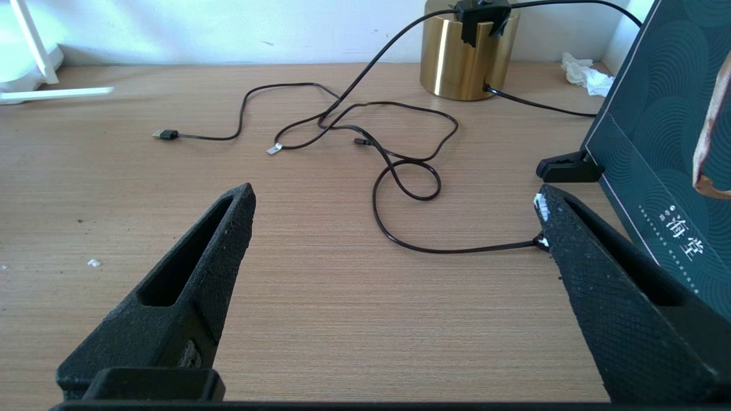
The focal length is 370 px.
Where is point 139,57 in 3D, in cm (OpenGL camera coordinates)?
(-35.0, 23.0, -55.7)

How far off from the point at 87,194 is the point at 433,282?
1.189ft

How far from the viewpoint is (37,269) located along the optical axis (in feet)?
1.041

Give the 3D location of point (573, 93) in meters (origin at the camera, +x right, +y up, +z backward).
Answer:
(0.270, 0.150, -0.479)

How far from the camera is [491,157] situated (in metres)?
0.402

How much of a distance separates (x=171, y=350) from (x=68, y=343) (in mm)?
286

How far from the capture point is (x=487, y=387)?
24.5 centimetres

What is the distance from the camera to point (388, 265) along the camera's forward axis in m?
0.312

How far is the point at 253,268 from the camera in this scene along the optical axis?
313 millimetres

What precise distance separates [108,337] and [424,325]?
23.8cm

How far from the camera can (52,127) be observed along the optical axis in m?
0.462

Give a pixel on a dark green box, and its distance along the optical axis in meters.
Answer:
[657,143], 0.293 meters

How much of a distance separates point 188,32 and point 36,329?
1.411ft

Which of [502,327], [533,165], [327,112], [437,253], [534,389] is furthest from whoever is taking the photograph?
[327,112]

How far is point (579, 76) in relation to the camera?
48.4 centimetres

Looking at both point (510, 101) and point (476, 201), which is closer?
point (476, 201)

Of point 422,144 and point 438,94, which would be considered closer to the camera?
point 422,144

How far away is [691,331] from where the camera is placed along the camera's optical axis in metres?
0.066
